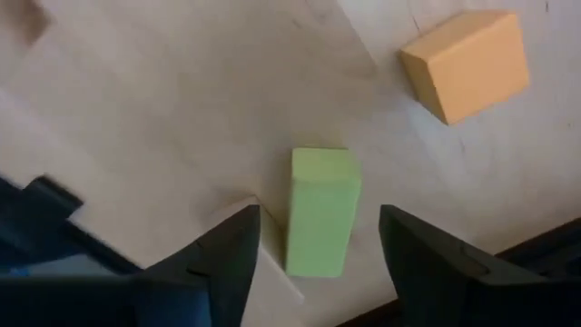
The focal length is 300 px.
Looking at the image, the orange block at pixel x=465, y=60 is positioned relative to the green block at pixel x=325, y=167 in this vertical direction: up.
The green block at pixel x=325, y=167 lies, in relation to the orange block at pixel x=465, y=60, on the left side of it in the image.
